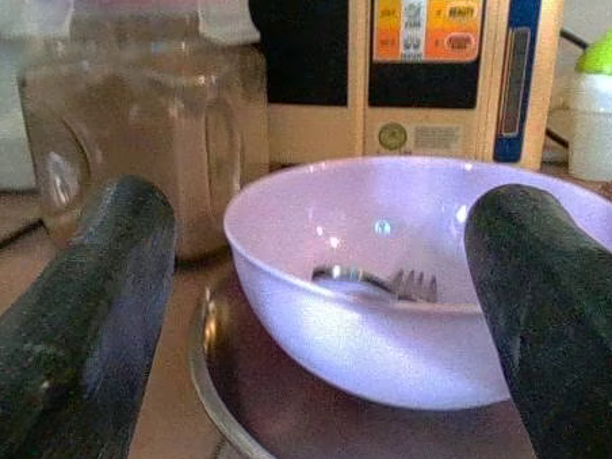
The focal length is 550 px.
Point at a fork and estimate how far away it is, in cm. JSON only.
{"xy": [409, 283], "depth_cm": 24.8}
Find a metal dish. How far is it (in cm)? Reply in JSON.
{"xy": [355, 458], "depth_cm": 16.6}
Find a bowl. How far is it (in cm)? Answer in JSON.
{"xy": [377, 214], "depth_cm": 26.4}
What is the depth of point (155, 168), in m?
0.275
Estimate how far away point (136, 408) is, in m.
0.081
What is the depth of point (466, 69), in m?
0.352
